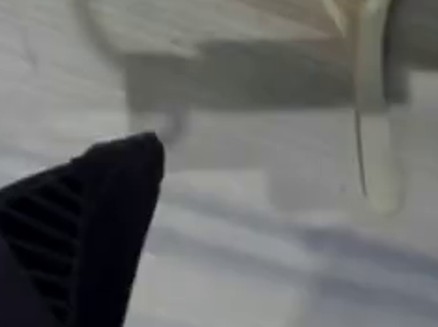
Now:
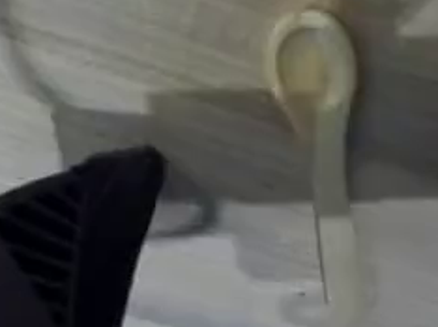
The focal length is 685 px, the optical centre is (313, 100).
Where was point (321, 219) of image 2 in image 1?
[361, 116]
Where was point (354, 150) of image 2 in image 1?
[389, 53]
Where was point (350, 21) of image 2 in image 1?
out of view
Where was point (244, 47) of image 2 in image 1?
out of view
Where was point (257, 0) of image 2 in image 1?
out of view
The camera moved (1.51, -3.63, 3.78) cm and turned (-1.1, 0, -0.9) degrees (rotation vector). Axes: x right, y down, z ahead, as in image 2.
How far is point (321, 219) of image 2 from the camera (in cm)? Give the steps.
Same point in image 1: (361, 116)
Lens distortion: small
With the camera's turn undone = (361, 116) rotated by (1.1, 0, 0.9) degrees = (361, 104)
Shift in y = 104 − 219 = -115 px
Pixels from centre = 104 − 100 = 4 px
Depth = (focal length × move down − pixels from centre × move ahead) ÷ shift = (685 × (-3.63) − 4 × 3.78) ÷ (-115) = (-2486.55 − 15.12) ÷ (-115) = -2501.67 ÷ (-115) = 21.8 cm
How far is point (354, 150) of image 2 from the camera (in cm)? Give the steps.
Same point in image 1: (389, 53)
Lens distortion: small
With the camera's turn undone = (389, 53) rotated by (1.1, 0, 0.9) degrees = (390, 41)
Shift in y = 41 − 150 = -109 px
Pixels from centre = 41 − 100 = -59 px
Depth = (focal length × move down − pixels from centre × move ahead) ÷ shift = (685 × (-3.63) − (-59) × 3.78) ÷ (-109) = (-2486.55 − (-223.02)) ÷ (-109) = -2263.53 ÷ (-109) = 20.8 cm
